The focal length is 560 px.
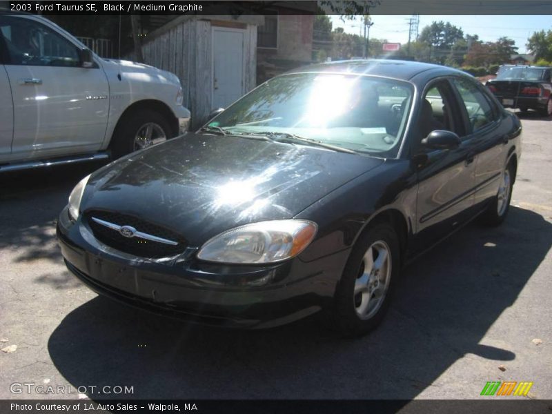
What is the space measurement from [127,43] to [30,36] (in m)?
7.60

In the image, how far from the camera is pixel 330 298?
10.0 ft

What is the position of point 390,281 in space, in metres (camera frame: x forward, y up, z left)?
(3.62, -0.48, -0.75)

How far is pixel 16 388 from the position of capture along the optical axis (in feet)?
9.21

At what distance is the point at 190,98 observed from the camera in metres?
12.5

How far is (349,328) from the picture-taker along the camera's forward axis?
10.7 ft

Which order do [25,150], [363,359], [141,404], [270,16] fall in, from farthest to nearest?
1. [270,16]
2. [25,150]
3. [363,359]
4. [141,404]

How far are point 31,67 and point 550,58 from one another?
59.5m

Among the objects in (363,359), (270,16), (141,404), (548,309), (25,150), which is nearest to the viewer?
(141,404)

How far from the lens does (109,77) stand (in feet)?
21.9

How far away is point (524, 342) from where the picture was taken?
11.6 feet

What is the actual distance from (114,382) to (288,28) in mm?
17917

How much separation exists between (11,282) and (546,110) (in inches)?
712

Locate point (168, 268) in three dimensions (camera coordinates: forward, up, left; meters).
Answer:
(2.81, -0.31, 0.54)

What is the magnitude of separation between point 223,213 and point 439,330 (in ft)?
5.51

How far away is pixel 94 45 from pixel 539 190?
9.60 m

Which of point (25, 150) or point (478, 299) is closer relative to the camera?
point (478, 299)

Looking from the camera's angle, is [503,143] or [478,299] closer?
[478,299]

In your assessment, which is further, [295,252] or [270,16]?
[270,16]

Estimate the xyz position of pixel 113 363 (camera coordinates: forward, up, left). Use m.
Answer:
(3.05, -0.86, 0.89)

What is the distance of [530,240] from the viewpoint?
5562 millimetres

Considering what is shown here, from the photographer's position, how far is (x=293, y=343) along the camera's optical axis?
3.33 metres

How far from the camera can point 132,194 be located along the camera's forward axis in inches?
129
